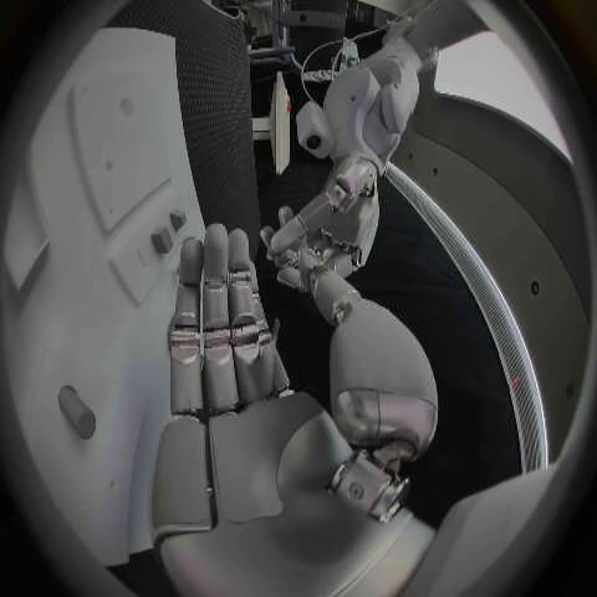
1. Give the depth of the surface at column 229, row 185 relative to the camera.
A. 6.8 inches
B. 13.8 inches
B
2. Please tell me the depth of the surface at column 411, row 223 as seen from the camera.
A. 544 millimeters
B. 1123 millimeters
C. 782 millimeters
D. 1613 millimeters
D
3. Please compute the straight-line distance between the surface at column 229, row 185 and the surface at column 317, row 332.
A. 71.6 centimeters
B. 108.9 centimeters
A
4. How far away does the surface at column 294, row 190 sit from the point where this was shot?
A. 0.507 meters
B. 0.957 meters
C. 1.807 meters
C
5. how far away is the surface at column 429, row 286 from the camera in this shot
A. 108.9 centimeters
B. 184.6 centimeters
A
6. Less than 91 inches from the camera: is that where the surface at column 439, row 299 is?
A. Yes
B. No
A
